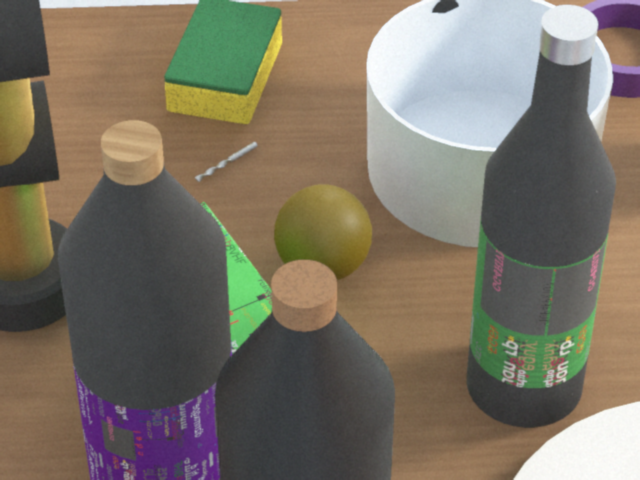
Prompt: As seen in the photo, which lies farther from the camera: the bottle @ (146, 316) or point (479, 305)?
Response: point (479, 305)

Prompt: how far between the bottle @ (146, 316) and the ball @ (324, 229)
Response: 0.30 meters

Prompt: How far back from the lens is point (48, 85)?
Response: 1.41 meters

